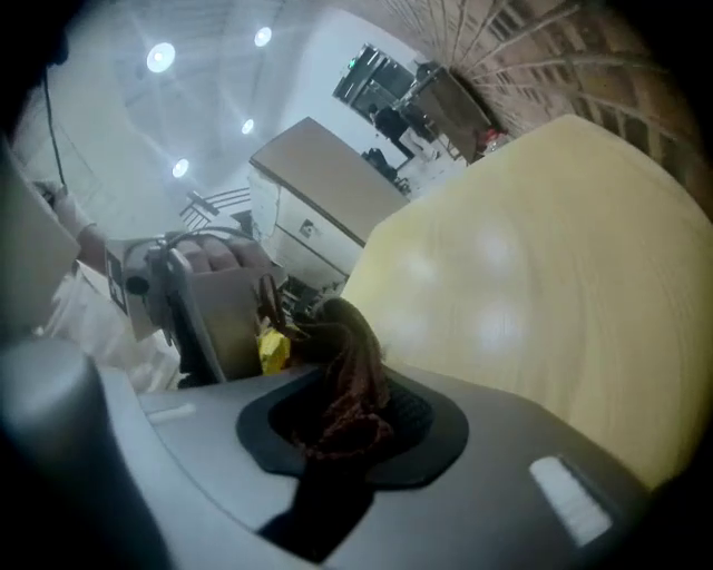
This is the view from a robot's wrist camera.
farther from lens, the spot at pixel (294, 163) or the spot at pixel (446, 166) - the spot at pixel (446, 166)
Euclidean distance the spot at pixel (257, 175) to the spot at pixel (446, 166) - 2.71 m
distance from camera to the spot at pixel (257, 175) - 1.33 m
